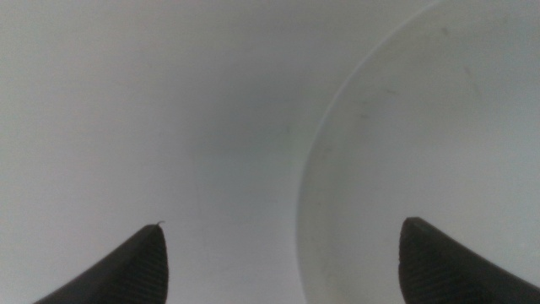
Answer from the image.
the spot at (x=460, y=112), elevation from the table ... 0.0 cm
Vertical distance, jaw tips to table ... 3.6 cm
